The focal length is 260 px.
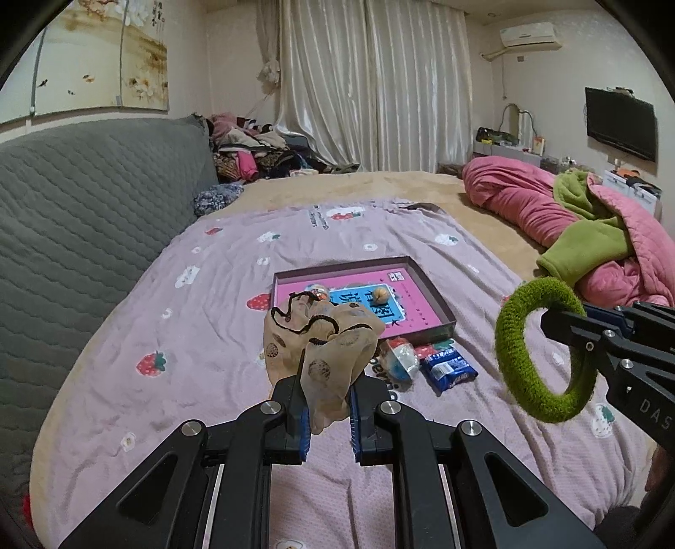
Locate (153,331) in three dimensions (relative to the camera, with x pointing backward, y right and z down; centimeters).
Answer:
(-43.0, -36.2, 8.5)

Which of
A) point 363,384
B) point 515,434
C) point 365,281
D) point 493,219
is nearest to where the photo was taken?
point 363,384

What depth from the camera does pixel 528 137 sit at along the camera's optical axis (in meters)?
2.31

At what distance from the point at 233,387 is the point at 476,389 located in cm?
34.6

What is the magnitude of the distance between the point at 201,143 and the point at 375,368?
5.482 ft

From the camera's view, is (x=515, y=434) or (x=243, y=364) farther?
(x=243, y=364)

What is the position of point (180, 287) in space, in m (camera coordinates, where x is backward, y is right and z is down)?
(-0.562, -0.373, -0.005)

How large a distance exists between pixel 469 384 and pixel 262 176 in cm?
186.8

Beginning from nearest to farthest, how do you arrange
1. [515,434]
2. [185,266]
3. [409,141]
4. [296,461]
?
1. [296,461]
2. [515,434]
3. [185,266]
4. [409,141]

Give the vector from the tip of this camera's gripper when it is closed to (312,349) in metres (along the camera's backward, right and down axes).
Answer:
(0.031, -0.008, -0.012)

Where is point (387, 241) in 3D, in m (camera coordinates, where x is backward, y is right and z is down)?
(-0.676, 0.144, -0.127)

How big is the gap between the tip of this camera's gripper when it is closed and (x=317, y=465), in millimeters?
202

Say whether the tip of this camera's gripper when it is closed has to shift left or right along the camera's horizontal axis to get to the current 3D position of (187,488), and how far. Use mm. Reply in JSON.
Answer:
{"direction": "left", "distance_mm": 33}

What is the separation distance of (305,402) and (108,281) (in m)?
0.77

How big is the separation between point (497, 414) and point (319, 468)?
0.776 ft

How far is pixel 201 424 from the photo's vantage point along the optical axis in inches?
2.43

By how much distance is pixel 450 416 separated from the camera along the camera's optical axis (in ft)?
0.92

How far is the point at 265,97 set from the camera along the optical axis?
2.08m

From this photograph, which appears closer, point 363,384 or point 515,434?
point 363,384

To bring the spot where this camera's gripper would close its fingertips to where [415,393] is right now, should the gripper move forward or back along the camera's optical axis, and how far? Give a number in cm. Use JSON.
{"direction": "forward", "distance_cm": 19.1}

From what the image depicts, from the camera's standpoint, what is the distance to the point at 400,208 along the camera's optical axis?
91.5 centimetres

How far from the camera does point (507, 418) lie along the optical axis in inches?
10.14

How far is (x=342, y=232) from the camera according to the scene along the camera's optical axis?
74.0cm

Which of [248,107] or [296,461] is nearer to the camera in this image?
[296,461]

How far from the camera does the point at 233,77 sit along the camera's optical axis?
1884mm

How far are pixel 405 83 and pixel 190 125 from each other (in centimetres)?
221.3

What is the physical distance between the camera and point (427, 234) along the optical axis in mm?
715
